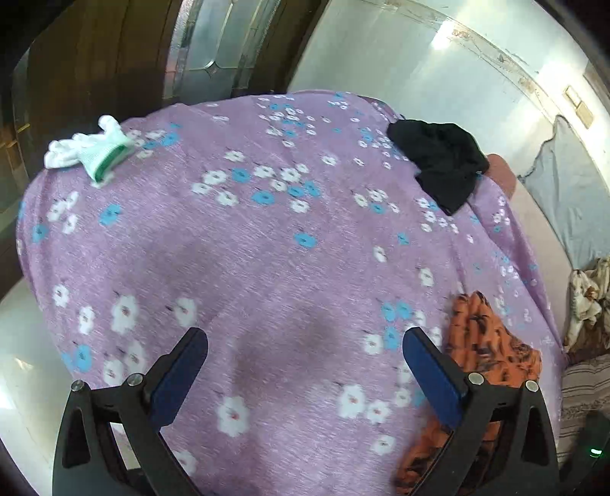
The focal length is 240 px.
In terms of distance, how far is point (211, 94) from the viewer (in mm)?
596

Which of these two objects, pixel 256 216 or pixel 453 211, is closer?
pixel 256 216

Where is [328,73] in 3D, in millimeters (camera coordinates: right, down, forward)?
(94, -757, 720)

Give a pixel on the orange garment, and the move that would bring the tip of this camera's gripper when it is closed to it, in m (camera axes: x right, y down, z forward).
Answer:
[488,343], offset (0.187, 0.049, 0.043)

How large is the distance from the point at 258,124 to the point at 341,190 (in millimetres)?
173

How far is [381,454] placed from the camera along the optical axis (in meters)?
0.128

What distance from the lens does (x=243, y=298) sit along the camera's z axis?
0.160m

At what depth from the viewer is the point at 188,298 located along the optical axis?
144mm

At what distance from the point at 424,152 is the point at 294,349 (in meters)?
0.498

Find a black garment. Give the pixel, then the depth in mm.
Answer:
[439, 164], 431 mm

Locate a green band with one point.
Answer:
[110, 161]

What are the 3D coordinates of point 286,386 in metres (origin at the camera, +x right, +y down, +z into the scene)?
(-0.012, 0.081, 0.137)

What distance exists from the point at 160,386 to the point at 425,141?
0.591 m

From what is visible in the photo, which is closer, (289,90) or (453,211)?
(453,211)

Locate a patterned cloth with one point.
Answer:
(587, 298)

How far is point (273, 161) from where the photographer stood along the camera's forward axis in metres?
0.271

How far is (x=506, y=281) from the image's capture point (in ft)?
1.349

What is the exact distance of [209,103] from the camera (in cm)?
31.2

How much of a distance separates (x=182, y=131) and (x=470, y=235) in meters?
0.564

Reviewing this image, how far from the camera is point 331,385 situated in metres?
0.148

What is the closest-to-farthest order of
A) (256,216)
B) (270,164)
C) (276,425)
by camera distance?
(276,425) < (256,216) < (270,164)
